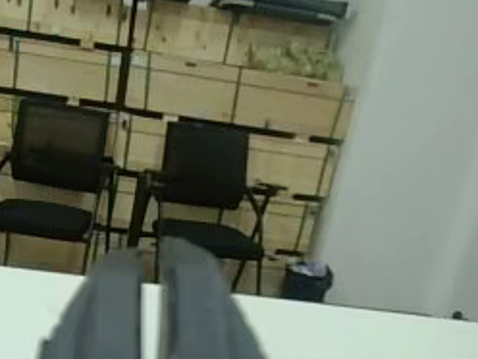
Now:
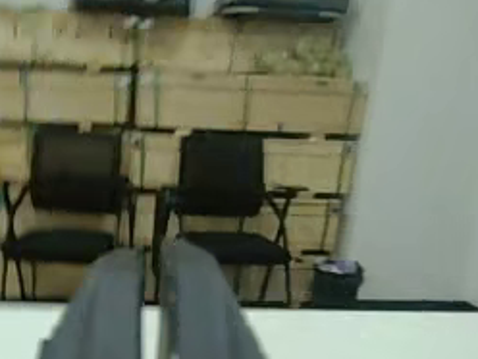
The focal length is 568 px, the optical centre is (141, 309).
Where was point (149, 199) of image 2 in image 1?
[130, 182]
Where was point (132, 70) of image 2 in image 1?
[125, 50]
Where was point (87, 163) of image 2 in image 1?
[72, 138]
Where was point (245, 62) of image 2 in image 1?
[239, 55]
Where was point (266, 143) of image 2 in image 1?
[252, 139]
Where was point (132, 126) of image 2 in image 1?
[120, 106]
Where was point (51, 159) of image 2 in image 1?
[35, 131]
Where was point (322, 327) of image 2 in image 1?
[280, 312]
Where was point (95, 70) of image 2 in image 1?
[88, 46]
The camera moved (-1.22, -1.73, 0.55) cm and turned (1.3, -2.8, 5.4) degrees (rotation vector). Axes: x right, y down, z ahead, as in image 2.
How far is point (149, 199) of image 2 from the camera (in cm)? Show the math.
In image 1: (130, 182)
Lens distortion: small
Corrected for the turn = (130, 182) rotated by (-1.3, 2.8, -5.4) degrees = (146, 196)
Parallax in x = 146 - 149 = -3 px, too small to triangulate
Estimated depth ≈ 286.7 cm
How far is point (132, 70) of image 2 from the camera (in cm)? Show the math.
In image 1: (125, 50)
Lens distortion: small
Corrected for the turn = (125, 50) rotated by (-1.3, 2.8, -5.4) degrees = (129, 67)
Parallax in x = 129 - 132 = -3 px, too small to triangulate
Estimated depth ≈ 278.8 cm
